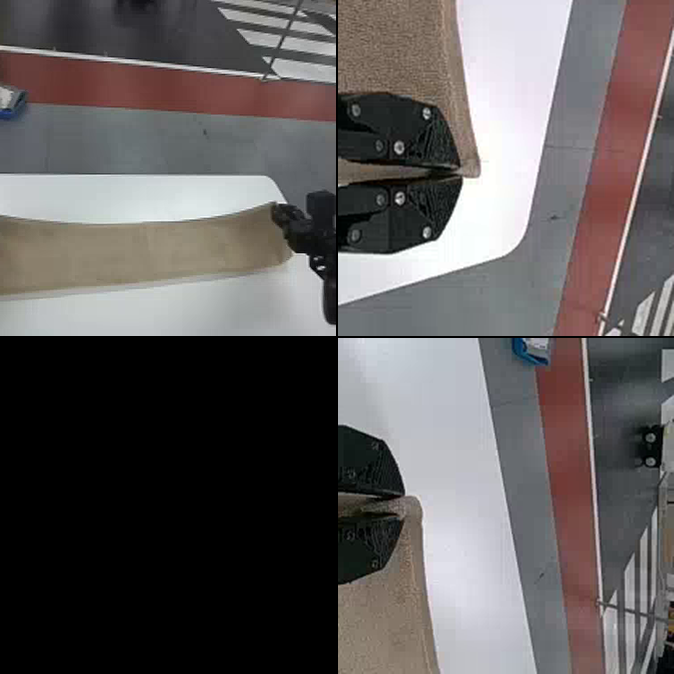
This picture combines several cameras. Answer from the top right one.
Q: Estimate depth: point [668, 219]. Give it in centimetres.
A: Around 386.1 centimetres.
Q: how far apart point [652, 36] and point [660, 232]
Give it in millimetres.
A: It comes to 2322 millimetres.
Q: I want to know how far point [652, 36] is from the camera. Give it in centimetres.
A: 234.2 centimetres or so.
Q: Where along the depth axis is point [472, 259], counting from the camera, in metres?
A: Approximately 0.406 metres.
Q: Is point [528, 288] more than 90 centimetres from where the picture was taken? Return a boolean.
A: True
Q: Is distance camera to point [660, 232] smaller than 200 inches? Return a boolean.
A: True
